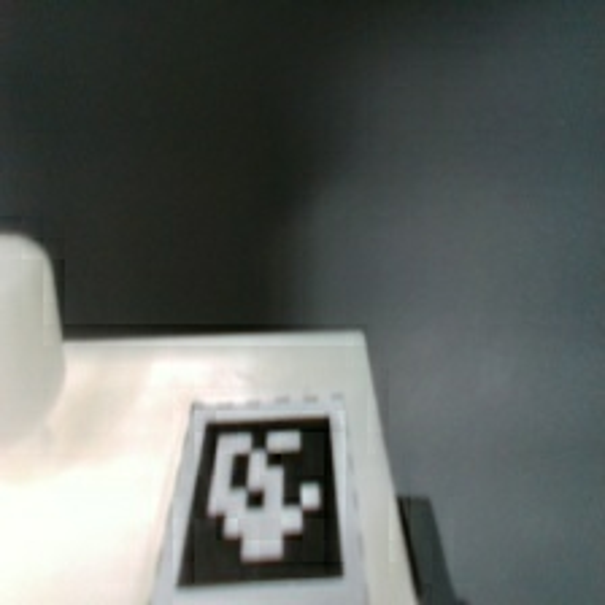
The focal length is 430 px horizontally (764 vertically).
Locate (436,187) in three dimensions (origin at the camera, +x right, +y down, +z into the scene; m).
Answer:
(0.035, -0.017, 0.115)

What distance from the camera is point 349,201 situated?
4.55 inches

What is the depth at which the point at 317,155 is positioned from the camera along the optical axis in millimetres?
112

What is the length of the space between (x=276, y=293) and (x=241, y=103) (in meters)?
0.03

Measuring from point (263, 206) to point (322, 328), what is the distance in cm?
2.7

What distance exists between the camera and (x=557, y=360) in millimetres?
128

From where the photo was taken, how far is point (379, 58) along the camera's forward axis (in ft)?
0.35

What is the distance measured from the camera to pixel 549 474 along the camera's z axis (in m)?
0.14

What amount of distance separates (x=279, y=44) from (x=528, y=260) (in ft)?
0.25

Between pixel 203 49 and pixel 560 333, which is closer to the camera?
pixel 203 49

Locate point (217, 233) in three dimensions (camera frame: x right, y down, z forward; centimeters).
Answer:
(-2.4, -1.0, 11.7)

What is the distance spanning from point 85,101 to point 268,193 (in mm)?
48

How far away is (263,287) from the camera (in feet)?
0.40

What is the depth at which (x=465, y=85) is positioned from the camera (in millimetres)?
109

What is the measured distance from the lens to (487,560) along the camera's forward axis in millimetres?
145

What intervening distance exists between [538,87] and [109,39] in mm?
108

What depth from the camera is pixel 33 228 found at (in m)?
0.12

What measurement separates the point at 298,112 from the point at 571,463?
0.349 feet

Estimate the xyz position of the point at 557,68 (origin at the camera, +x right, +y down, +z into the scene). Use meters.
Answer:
(0.064, -0.033, 0.109)
